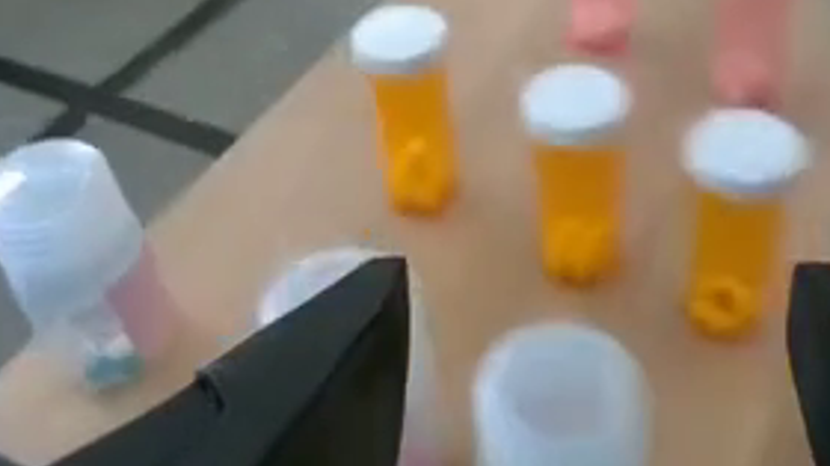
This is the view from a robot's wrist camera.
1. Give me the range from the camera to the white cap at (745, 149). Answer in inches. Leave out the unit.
9.0
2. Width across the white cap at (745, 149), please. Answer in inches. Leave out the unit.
1.1
